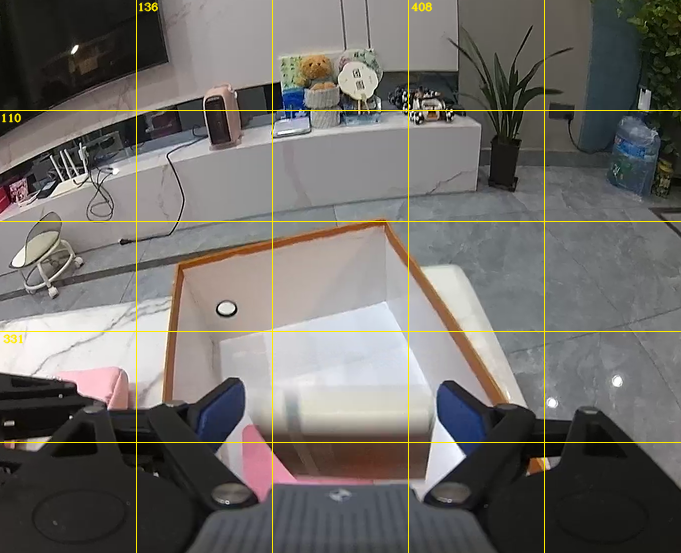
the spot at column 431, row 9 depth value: 4.1 ft
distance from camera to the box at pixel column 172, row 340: 0.9 ft
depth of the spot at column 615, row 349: 2.7 ft
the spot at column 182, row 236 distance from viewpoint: 4.8 ft
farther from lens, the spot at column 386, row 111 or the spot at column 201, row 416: the spot at column 386, row 111
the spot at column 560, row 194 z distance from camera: 4.9 ft
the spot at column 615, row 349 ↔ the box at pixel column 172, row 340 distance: 3.4 ft
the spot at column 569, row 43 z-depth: 4.4 ft
